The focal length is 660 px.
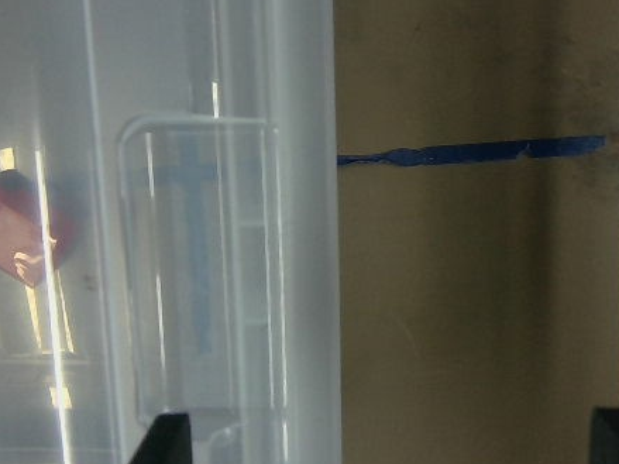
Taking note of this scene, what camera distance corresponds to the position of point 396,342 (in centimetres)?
37.1

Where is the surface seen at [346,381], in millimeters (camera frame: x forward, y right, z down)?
(377, 21, 84)

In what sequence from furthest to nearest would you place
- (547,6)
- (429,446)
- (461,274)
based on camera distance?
(429,446) → (461,274) → (547,6)

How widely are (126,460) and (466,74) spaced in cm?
25.7

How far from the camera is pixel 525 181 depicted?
1.136 feet

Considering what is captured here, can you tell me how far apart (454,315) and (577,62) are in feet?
0.49

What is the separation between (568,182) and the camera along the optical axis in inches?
13.61

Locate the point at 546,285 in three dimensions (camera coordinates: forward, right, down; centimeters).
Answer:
(36.0, 13.1, 3.0)

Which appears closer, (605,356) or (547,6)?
(547,6)

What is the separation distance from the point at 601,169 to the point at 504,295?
0.281 feet

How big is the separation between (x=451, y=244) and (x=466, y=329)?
5.0 cm

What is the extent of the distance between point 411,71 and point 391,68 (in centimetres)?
1.0

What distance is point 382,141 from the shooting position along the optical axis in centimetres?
34.4

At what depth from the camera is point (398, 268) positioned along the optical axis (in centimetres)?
36.1

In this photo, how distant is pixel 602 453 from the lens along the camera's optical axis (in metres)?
0.14

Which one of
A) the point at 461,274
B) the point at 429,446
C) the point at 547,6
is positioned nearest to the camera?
the point at 547,6

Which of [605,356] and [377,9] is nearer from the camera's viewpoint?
[377,9]

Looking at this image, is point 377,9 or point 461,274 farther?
point 461,274

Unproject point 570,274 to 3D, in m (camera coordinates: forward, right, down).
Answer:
(0.357, 0.144, 0.023)

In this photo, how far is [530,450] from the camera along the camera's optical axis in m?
0.38

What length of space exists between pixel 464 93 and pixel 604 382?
18.4 centimetres

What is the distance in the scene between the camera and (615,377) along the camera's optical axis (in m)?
0.37

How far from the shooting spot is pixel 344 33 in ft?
1.09
